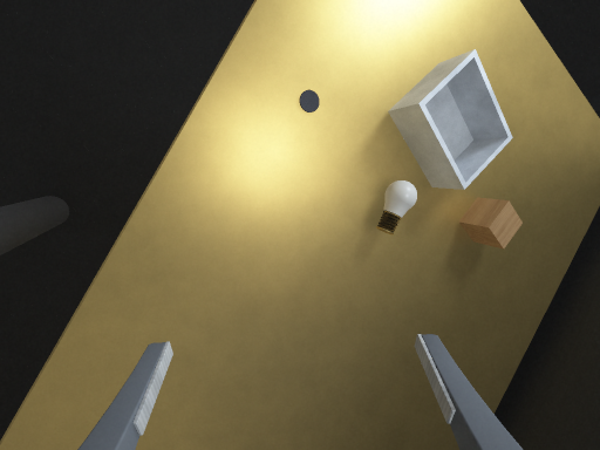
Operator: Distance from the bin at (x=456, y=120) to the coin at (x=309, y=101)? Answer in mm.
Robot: 238
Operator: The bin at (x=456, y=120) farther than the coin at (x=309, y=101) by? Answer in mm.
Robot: 89
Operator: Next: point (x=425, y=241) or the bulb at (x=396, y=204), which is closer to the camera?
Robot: bulb at (x=396, y=204)
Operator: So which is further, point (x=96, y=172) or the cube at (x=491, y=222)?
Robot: point (x=96, y=172)
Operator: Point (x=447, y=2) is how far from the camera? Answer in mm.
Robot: 434
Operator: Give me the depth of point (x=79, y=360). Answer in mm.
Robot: 334
